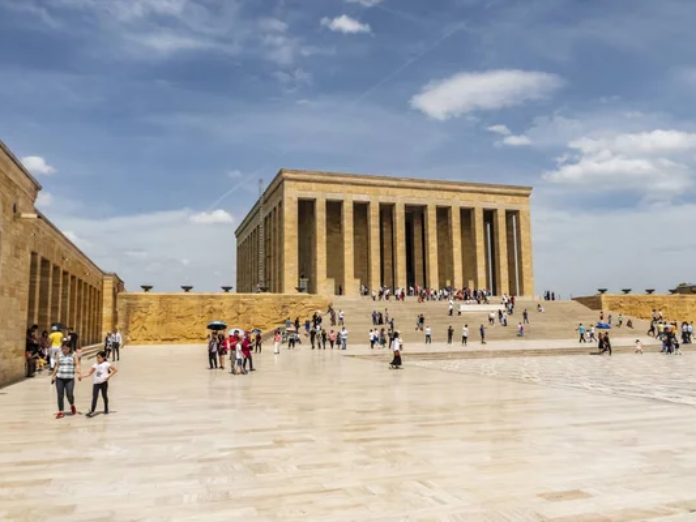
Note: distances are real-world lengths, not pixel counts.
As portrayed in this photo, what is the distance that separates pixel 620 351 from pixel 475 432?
20397 millimetres

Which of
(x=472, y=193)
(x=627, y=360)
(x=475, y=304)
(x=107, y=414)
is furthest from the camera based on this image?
(x=472, y=193)

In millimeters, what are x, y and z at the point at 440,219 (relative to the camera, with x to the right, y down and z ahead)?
(8307, -3684, 49385)

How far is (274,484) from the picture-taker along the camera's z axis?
4.83m

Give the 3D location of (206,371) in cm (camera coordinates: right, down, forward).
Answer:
(-423, 331, 1651)

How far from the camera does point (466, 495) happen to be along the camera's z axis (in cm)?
452

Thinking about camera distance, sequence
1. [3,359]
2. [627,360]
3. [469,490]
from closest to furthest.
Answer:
[469,490] → [3,359] → [627,360]

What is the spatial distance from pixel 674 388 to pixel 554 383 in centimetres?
237

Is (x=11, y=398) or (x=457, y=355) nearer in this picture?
(x=11, y=398)

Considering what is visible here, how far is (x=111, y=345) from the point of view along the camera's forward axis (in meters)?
21.2

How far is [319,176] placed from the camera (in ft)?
141

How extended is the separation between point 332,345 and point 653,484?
72.8ft

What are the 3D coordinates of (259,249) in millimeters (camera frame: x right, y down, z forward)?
(-8638, -1079, 53615)

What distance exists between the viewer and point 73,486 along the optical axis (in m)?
4.83

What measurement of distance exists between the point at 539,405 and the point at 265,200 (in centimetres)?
4241

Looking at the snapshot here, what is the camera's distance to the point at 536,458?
570 centimetres

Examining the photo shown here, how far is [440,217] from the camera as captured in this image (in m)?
49.4

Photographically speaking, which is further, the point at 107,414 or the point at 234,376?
the point at 234,376

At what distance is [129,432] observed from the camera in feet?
23.8

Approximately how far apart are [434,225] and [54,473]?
42.1m

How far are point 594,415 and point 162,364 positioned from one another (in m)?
15.1

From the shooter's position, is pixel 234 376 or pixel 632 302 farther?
pixel 632 302

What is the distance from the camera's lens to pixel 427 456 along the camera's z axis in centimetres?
585
